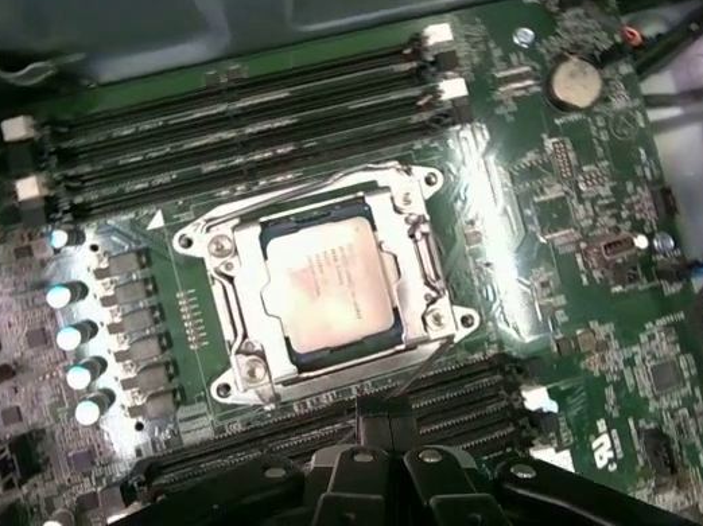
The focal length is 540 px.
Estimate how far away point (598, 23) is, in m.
0.218
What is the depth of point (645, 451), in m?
0.211
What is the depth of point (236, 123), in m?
0.197
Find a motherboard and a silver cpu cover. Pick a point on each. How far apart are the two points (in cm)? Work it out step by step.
Motherboard: pixel (187, 260), depth ≈ 19.5 cm
Silver cpu cover: pixel (325, 269), depth ≈ 19.2 cm
Offset in the image plane ≈ 5.0 cm
Depth offset = 19.5 − 19.2 = 0.3 cm
Total distance = √(offset in the image plane² + depth offset²) = √(5.0² + 0.3²) = 5.0 cm
